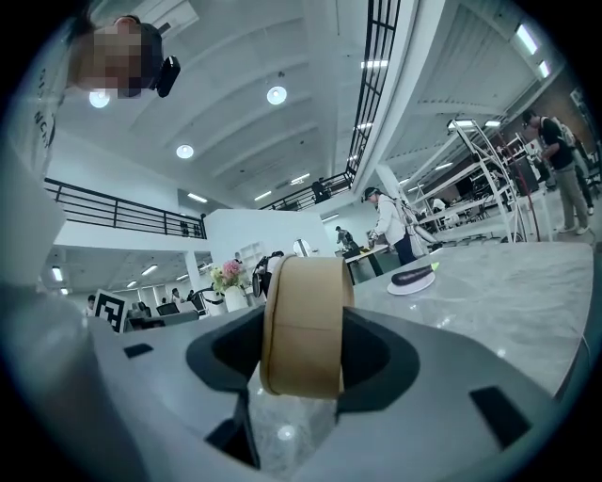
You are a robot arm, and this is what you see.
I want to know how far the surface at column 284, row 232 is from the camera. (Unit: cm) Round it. 378 centimetres
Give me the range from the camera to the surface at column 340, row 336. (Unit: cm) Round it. 7 centimetres
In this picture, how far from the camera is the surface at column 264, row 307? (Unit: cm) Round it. 9 centimetres
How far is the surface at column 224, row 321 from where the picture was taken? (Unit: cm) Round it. 6 centimetres
